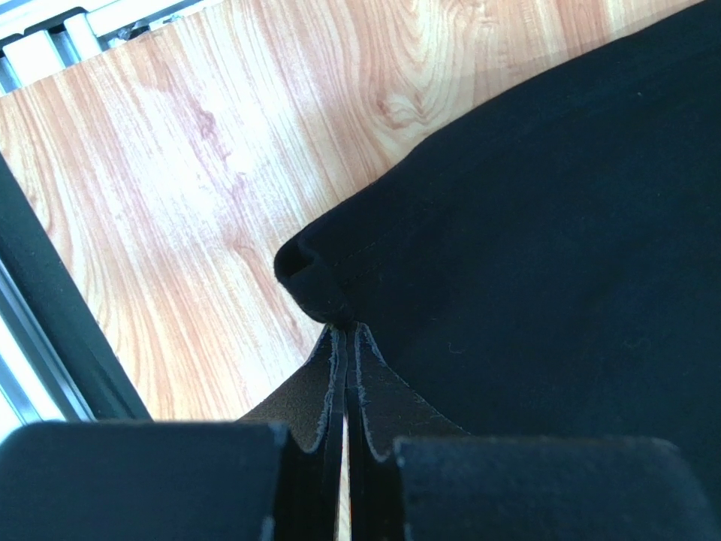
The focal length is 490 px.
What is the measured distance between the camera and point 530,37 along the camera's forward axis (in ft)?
0.695

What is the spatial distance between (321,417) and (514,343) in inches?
6.87

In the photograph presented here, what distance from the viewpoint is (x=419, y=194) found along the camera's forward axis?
21.2 centimetres

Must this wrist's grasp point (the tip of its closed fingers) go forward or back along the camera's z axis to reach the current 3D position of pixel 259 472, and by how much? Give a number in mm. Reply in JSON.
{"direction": "back", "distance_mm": 118}

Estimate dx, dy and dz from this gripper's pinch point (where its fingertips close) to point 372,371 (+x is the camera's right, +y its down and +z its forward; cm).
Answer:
(0.6, 0.1, -4.5)

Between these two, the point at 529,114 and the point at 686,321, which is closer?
the point at 529,114

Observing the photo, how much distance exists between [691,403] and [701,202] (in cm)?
10.2

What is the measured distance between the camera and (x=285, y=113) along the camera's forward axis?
21.1 centimetres

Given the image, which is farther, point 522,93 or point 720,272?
point 720,272

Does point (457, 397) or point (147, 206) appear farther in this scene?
point (457, 397)

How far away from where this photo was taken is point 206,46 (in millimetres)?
202

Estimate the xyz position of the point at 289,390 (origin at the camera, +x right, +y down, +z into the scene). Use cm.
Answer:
(-1.4, 2.3, 9.2)

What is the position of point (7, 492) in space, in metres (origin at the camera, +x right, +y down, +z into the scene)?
(-0.022, 0.014, 0.030)

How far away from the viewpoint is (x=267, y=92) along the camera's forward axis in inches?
8.19

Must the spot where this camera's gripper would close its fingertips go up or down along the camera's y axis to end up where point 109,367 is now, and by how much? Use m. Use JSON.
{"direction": "down", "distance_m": 0.030}

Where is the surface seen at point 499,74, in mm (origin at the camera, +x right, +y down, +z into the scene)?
(61, -86, 215)

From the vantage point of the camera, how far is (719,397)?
248mm

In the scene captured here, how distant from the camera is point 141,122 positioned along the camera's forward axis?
20.7cm

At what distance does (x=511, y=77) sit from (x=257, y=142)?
11.5cm

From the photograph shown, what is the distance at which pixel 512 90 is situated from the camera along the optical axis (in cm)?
21.1

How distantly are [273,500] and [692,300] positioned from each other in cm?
26.4

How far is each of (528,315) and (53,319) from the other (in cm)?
23.5

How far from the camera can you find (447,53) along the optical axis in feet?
0.691

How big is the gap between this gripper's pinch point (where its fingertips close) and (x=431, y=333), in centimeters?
8.9

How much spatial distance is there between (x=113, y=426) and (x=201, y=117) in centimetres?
19.8
